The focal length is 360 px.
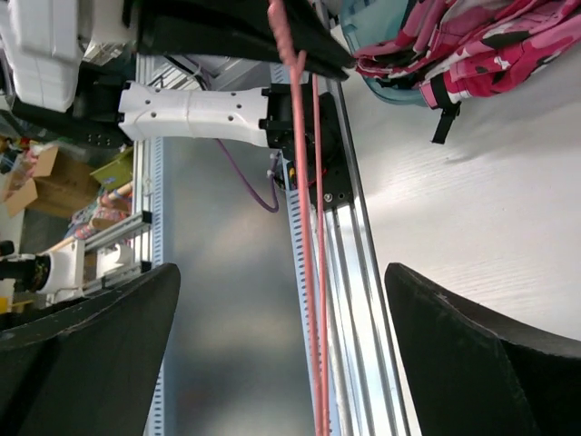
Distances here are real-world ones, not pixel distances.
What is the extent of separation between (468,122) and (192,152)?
1.845ft

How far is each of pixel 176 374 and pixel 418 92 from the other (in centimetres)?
63.4

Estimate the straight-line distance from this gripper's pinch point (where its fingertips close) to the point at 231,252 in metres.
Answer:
0.521

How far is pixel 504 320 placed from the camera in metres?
0.087

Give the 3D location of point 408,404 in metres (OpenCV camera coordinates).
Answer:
(0.144, 0.223, 0.429)

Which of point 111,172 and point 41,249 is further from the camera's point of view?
point 41,249

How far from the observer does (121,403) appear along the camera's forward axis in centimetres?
9.3

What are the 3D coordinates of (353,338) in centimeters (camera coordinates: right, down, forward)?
(8.6, 16.0, 48.6)

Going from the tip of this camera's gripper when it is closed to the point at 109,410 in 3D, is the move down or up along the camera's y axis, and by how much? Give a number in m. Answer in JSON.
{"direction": "down", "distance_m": 0.027}

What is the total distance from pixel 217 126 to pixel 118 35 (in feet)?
0.552

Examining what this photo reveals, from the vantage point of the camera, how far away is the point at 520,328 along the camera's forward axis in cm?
8.2

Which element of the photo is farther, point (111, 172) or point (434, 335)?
point (111, 172)

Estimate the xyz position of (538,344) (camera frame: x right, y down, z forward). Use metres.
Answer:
(0.048, 0.024, 0.068)

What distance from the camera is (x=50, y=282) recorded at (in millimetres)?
860

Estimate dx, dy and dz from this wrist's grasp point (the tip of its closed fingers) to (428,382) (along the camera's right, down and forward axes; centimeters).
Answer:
(4.3, 2.6, -4.8)

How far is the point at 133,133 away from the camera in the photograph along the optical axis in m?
0.465

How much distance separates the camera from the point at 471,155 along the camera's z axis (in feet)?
1.463

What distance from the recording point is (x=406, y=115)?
50.9cm

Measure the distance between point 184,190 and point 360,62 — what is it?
1.570ft

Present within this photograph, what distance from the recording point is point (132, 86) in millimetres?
457

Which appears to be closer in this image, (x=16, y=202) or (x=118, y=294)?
(x=118, y=294)

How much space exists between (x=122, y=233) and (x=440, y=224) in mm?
712

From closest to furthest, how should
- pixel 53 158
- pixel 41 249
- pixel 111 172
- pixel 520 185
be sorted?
pixel 520 185, pixel 111 172, pixel 53 158, pixel 41 249

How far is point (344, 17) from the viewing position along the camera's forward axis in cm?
51.0

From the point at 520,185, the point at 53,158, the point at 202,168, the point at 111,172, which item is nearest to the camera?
the point at 520,185

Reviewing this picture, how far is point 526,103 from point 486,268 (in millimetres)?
204

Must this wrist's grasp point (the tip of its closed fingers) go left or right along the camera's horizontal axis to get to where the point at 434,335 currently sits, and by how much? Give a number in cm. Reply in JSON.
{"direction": "right", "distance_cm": 4.3}
